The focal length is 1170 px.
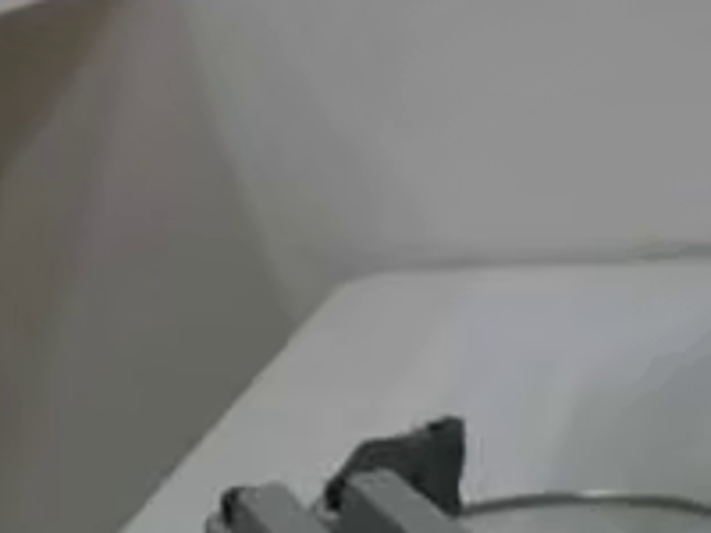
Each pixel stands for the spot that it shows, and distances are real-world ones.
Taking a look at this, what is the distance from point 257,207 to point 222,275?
0.182 ft

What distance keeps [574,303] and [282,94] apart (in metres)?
0.22

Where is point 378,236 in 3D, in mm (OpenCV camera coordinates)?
(17, -19, 733)

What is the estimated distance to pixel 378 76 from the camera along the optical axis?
27.21 inches

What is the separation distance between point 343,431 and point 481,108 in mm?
214

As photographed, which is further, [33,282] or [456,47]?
[33,282]

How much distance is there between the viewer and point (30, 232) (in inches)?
32.35

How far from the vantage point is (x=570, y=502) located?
46.1 cm

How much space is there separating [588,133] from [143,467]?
402mm

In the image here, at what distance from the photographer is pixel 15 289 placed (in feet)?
2.77

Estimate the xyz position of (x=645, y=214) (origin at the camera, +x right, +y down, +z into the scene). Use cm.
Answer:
(16.8, -2.9, 66.5)

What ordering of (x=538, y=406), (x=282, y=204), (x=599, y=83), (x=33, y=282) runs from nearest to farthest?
(x=538, y=406)
(x=599, y=83)
(x=282, y=204)
(x=33, y=282)

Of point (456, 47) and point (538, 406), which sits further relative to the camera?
point (456, 47)

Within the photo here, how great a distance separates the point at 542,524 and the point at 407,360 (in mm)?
179

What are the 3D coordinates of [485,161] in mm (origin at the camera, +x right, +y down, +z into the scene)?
(77, -61, 688)

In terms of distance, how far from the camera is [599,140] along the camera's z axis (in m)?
0.66

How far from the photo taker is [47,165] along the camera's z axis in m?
0.80

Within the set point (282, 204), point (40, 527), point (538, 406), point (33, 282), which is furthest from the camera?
point (40, 527)

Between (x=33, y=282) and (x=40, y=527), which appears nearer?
(x=33, y=282)

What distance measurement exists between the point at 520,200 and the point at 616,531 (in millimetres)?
290

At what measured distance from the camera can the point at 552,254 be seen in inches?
27.41

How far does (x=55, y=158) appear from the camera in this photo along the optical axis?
2.599 feet

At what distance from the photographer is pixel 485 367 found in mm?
588
